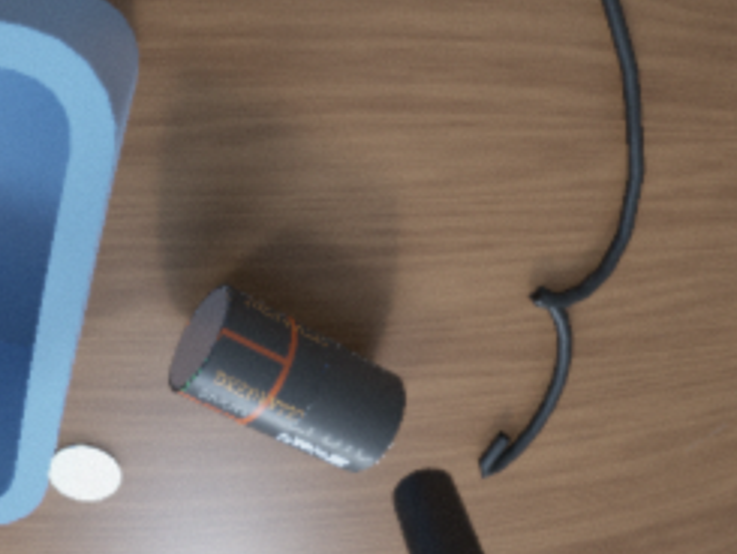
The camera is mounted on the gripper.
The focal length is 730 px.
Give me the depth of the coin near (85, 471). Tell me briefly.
Close to 8.8in.
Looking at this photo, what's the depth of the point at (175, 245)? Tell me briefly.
7.8in or so.
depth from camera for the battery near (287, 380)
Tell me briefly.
Somewhere near 7.4in.
